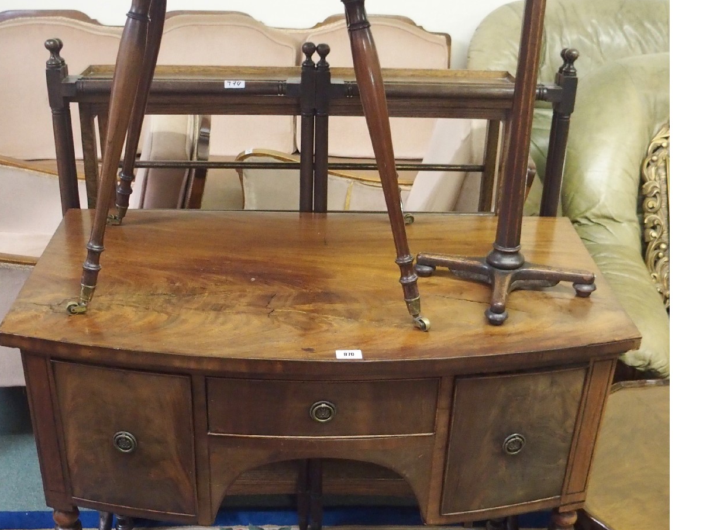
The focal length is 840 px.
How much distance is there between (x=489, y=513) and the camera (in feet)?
4.88

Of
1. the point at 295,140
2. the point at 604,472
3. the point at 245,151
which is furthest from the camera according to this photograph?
the point at 295,140

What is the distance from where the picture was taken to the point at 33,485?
218 centimetres

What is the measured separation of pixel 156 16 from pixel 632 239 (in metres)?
1.55

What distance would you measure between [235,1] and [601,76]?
4.89ft

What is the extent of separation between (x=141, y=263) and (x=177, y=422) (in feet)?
1.05

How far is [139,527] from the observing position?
2.10 meters

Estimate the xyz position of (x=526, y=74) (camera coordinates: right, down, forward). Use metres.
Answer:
(0.27, -0.30, 1.32)

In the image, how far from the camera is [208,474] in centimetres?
139

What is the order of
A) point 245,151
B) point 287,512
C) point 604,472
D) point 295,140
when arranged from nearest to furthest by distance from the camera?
point 604,472 < point 287,512 < point 245,151 < point 295,140

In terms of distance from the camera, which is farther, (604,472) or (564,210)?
(564,210)

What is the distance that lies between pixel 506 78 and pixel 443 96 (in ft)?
0.53

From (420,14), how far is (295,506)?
203 cm

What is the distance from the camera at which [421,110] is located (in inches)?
71.3

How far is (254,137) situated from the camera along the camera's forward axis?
3.19 meters

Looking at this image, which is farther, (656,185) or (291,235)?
(656,185)

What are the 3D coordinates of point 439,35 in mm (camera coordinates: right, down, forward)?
(333, -881, 3205)

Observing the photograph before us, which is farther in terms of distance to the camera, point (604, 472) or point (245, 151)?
point (245, 151)

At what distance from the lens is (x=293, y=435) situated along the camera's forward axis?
1362 millimetres

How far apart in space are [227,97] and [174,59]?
4.79 ft

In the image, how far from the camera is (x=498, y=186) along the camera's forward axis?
6.28ft

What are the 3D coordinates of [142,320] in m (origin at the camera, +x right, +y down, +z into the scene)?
(-0.34, 0.09, 1.32)

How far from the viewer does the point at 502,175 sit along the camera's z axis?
1.80 meters
